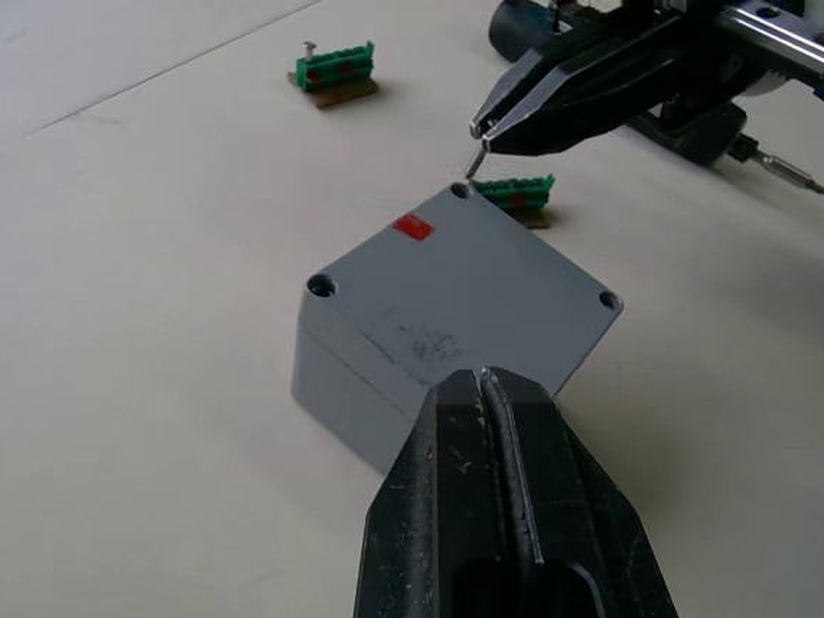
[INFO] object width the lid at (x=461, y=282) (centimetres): 7
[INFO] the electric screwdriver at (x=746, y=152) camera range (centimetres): 35
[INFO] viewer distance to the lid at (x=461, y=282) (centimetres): 17
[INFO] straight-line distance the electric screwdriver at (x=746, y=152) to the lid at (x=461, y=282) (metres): 0.28
